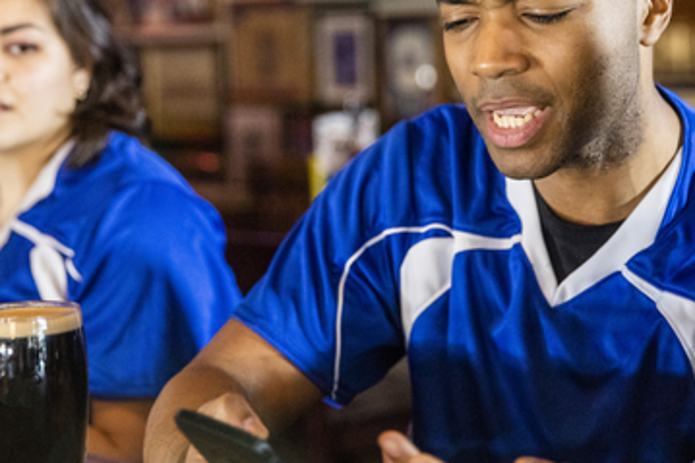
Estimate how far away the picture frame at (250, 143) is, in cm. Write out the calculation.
Opposite edges: (243, 104), (244, 183)
True span ≈ 29.3 cm
Span in pixels = √((244 - 243)² + (183 - 104)²) = 79 px
Focal length ≈ 1300 px
Depth = focal length · true span / span in pixels = 1300 · 29.3 / 79 = 482.2 cm
